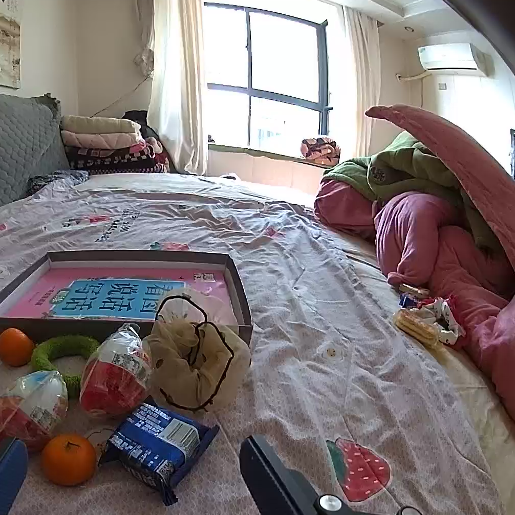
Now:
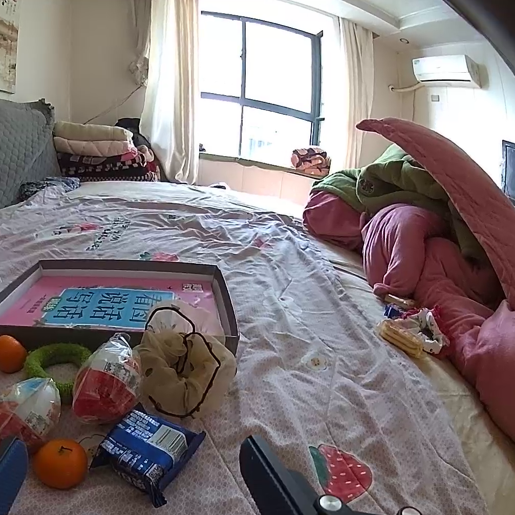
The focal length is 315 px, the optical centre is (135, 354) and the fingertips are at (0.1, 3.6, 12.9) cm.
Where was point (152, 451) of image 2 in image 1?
[162, 446]
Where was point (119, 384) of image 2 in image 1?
[128, 376]
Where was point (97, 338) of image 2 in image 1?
[106, 329]
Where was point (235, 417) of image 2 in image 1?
[250, 411]
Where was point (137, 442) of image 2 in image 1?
[147, 437]
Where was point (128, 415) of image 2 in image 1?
[138, 408]
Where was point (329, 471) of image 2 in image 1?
[346, 466]
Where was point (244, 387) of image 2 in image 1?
[259, 378]
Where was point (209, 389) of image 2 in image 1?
[222, 381]
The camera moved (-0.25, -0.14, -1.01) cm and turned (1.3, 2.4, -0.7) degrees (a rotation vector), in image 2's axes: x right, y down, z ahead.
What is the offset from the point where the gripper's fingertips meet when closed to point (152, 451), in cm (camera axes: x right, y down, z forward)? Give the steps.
In image 1: (162, 446)
Lens distortion: small
Corrected for the turn = (162, 446) rotated by (-1.3, -2.4, 0.7) degrees = (148, 454)
Disparity in x = 148 - 152 = -4 px, too small to triangulate
Estimated depth ≈ 20.9 cm
Right of the camera ≈ 1.1 cm
Down from the camera ≈ 6.6 cm
Offset = (right, down, depth) - fingertips = (1.1, 6.6, 20.9) - (0.1, 3.6, 12.9) = (1.0, 3.0, 8.0) cm
Between the fingers? no
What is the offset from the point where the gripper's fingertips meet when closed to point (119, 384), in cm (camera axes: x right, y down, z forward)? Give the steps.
In image 1: (128, 376)
Lens distortion: small
Corrected for the turn = (128, 376) rotated by (-1.3, -2.4, 0.7) degrees = (114, 383)
Disparity in x = 114 - 119 = -5 px, too small to triangulate
Estimated depth ≈ 23.2 cm
Right of the camera = (x - centre x) * depth / focal length = (119 - 135) * 23.2 / 315 = -1.2 cm
Down from the camera = (y - centre y) * depth / focal length = (384 - 354) * 23.2 / 315 = 2.2 cm
Offset = (right, down, depth) - fingertips = (-1.2, 2.2, 23.2) - (0.1, 3.6, 12.9) = (-1.3, -1.4, 10.3) cm
Between the fingers? no
